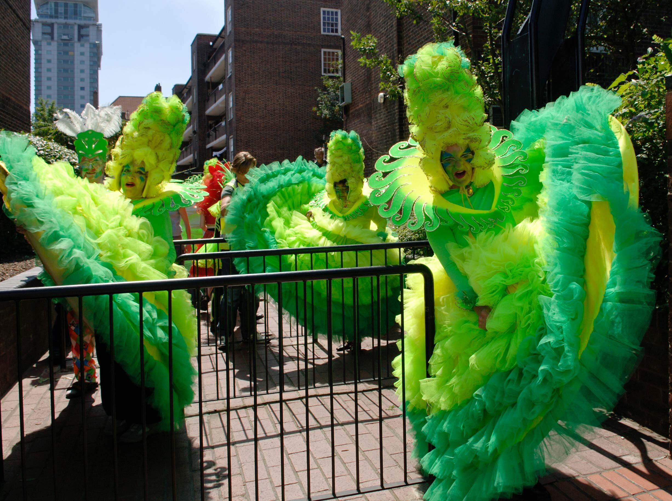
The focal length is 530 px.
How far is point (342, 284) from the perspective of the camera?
4375 mm

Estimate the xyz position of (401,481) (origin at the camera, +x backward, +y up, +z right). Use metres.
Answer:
(-3.00, -1.31, 0.37)

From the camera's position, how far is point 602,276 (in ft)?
7.48

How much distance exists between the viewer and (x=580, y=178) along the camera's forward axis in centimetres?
225

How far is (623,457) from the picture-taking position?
125 inches

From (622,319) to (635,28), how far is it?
659 centimetres

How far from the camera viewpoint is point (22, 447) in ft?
7.68

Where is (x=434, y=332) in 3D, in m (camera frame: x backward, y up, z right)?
(-2.89, -0.45, 0.54)

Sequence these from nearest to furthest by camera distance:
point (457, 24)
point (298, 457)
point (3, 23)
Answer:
1. point (298, 457)
2. point (457, 24)
3. point (3, 23)

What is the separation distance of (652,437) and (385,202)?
2336 millimetres

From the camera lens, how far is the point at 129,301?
10.2 ft

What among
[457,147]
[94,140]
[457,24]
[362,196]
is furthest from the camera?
[457,24]

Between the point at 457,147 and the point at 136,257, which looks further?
the point at 136,257

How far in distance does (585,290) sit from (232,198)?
455 centimetres

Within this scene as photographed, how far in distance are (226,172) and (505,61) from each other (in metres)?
4.45

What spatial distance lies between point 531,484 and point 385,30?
14678 millimetres

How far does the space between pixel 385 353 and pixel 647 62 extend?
3.53 meters

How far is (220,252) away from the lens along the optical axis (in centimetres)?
439

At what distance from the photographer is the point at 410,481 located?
3002mm

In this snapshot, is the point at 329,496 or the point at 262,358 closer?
the point at 329,496

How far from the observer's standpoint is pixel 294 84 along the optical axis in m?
35.6

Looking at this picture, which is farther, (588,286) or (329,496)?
(329,496)

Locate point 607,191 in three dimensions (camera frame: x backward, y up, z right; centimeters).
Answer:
(-219, 24, 113)
